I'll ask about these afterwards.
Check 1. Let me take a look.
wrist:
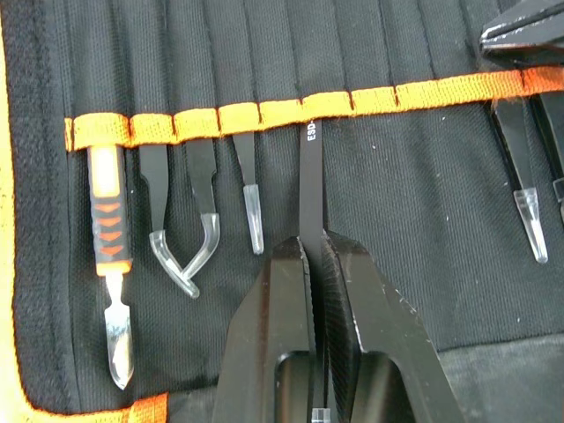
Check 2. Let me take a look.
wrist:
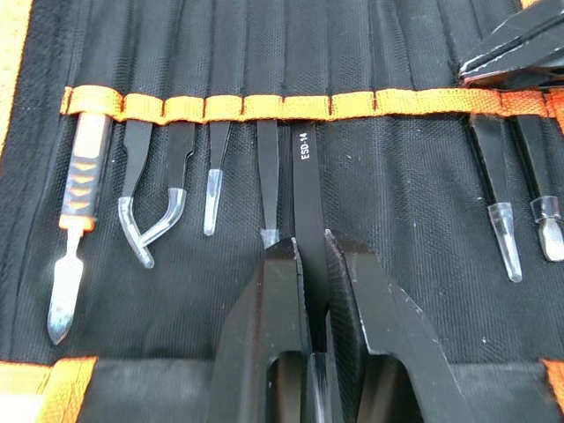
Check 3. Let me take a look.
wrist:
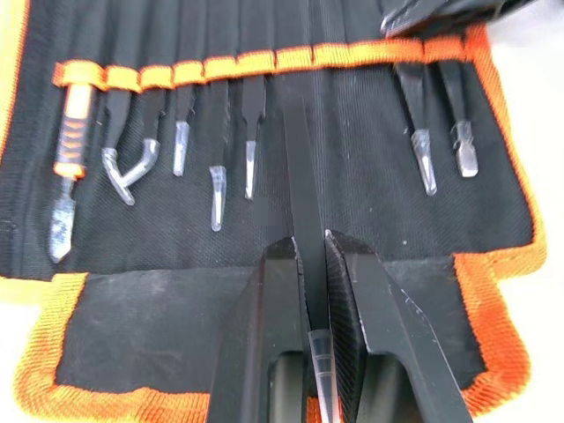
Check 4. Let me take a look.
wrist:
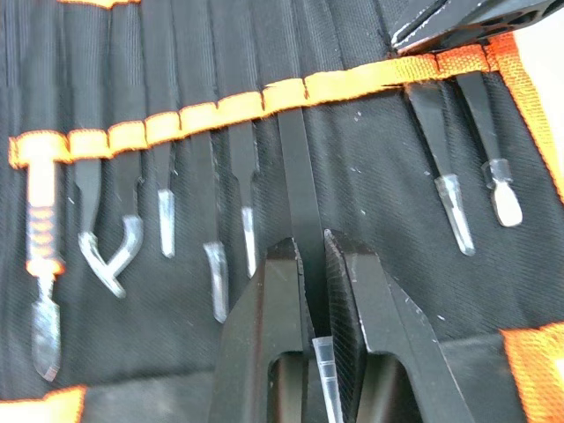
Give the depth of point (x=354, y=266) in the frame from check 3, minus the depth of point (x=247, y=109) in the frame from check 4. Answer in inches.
-2.1 in.
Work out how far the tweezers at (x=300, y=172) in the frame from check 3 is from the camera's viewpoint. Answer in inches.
4.6 in.
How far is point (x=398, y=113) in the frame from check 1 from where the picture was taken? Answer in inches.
4.8 in.
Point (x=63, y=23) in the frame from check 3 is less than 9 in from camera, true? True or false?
True.
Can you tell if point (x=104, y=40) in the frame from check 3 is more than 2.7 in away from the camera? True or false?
True.
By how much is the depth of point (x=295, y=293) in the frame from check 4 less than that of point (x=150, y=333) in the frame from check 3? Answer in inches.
1.8 in.
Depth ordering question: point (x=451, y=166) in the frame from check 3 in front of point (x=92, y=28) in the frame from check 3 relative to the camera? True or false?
True.
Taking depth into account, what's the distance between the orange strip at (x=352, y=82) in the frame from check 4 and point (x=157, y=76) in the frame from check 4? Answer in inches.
3.0 in.
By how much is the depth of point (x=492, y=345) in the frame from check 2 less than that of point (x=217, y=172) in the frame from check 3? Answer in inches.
1.2 in.
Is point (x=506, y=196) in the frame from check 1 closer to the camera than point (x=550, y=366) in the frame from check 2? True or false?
False.
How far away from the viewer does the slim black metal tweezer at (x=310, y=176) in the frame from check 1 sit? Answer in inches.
4.3 in.
